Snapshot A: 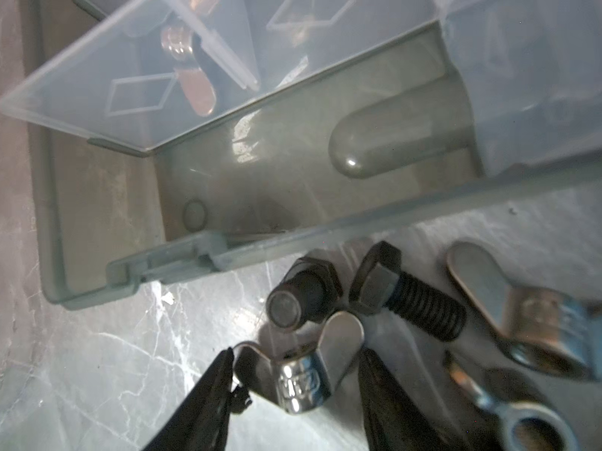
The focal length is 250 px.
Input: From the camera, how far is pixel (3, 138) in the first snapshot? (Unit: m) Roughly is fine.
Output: Along the camera's viewing axis, pixel (3, 138) in the first snapshot is 0.19m out.
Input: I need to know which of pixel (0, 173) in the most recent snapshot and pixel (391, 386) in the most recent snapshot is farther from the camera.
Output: Of pixel (0, 173) in the most recent snapshot and pixel (391, 386) in the most recent snapshot, the more remote from the camera is pixel (0, 173) in the most recent snapshot.
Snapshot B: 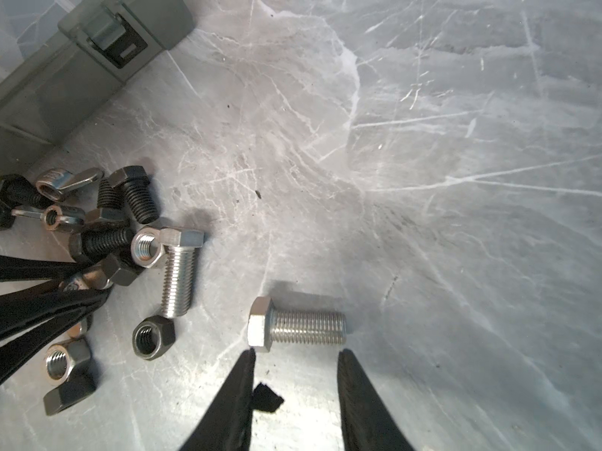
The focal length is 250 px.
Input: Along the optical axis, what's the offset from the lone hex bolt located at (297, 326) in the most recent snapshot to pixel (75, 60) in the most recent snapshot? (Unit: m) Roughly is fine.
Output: Along the optical axis, pixel (75, 60) in the most recent snapshot is offset behind the lone hex bolt located at (297, 326) in the most recent snapshot by 0.03m.
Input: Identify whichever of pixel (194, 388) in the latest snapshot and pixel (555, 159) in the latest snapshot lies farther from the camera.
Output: Of pixel (194, 388) in the latest snapshot and pixel (555, 159) in the latest snapshot, the more distant from the viewpoint is pixel (194, 388) in the latest snapshot.
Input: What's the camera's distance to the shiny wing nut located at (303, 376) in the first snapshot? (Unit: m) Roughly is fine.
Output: In camera coordinates, the shiny wing nut located at (303, 376) in the first snapshot has a depth of 0.09m.
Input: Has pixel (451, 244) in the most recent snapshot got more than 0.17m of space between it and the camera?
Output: no
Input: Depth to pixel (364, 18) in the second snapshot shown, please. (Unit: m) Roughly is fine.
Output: The photo places pixel (364, 18) in the second snapshot shown at a depth of 0.16m.
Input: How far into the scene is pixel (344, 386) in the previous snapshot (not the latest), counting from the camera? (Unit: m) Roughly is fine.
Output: Pixel (344, 386) in the previous snapshot (not the latest) is at a depth of 0.10m.
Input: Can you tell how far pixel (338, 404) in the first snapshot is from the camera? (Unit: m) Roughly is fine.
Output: Pixel (338, 404) in the first snapshot is at a depth of 0.10m.
